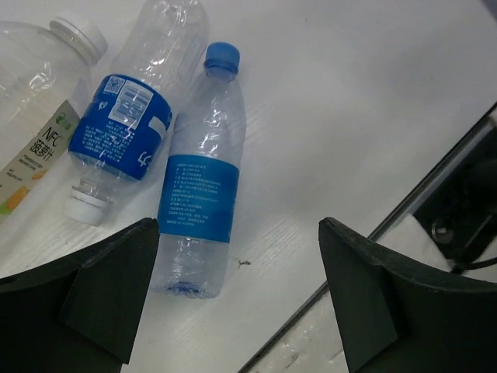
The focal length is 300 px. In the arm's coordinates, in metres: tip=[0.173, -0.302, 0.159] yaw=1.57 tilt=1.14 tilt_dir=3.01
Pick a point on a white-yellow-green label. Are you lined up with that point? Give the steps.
White-yellow-green label: at (39, 152)
Going straight down, the gripper lands at: (212, 238)
Offset right in the picture ≈ -0.127 m
Offset up in the picture ≈ 0.060 m
Picture right, in the arm's axes = (cos(yaw), sin(yaw)) = (cos(1.57), sin(1.57)) = (0.001, 1.000)
Picture up, in the arm's axes = (-sin(yaw), cos(yaw)) = (-1.000, 0.001)
Move = offset right × picture right + offset up × picture up = -0.127 × (0.001, 1.000) + 0.060 × (-1.000, 0.001) = (-0.060, -0.127) m
New position = tip + move = (0.173, -0.302) + (-0.060, -0.127) = (0.113, -0.429) m
Distance to move = √((-0.060)² + (-0.127)²) = 0.140 m
Lined up (within 0.02 m)? 0.140 ≥ 0.02, so no
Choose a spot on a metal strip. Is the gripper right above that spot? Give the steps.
Metal strip: at (422, 187)
Going straight down, the gripper lands at: (212, 238)
Offset right in the picture ≈ 0.263 m
Offset up in the picture ≈ 0.067 m
Picture right, in the arm's axes = (cos(yaw), sin(yaw)) = (cos(1.57), sin(1.57)) = (0.001, 1.000)
Picture up, in the arm's axes = (-sin(yaw), cos(yaw)) = (-1.000, 0.001)
Move = offset right × picture right + offset up × picture up = 0.263 × (0.001, 1.000) + 0.067 × (-1.000, 0.001) = (-0.067, 0.263) m
New position = tip + move = (0.173, -0.302) + (-0.067, 0.263) = (0.106, -0.039) m
Distance to move = √((-0.067)² + 0.263²) = 0.271 m
Lined up (within 0.02 m)? 0.271 ≥ 0.02, so no
